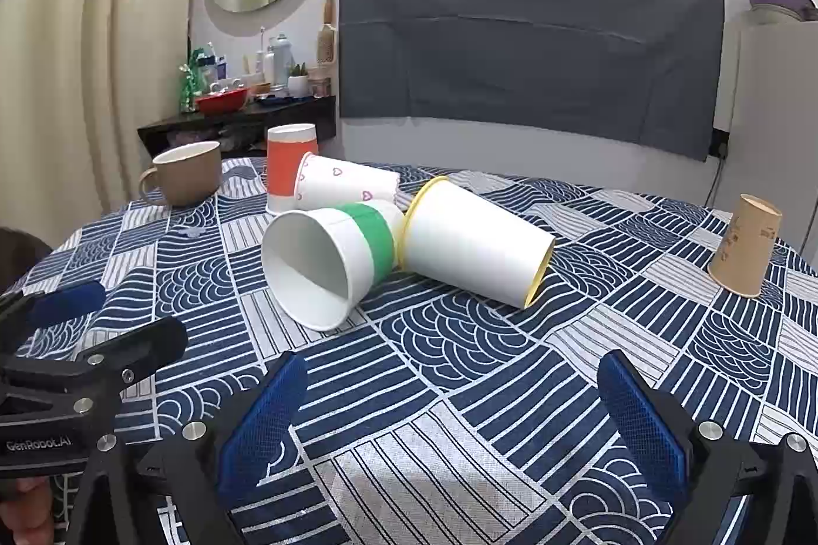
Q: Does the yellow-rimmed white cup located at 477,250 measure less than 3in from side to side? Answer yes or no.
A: yes
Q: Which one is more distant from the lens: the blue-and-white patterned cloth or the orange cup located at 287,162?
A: orange cup
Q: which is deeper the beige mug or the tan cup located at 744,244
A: beige mug
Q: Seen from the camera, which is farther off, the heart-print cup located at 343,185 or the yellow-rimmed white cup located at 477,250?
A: heart-print cup
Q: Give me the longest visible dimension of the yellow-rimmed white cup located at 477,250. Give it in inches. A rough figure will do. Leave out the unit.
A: 4
